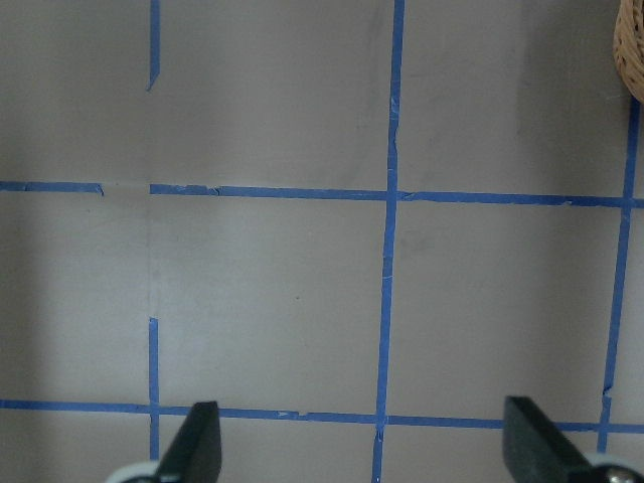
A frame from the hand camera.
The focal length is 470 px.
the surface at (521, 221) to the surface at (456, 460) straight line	264 millimeters
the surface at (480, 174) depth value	471 millimeters
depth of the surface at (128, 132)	479 millimeters
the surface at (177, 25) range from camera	467 millimeters
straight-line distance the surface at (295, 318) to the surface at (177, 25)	320 millimeters
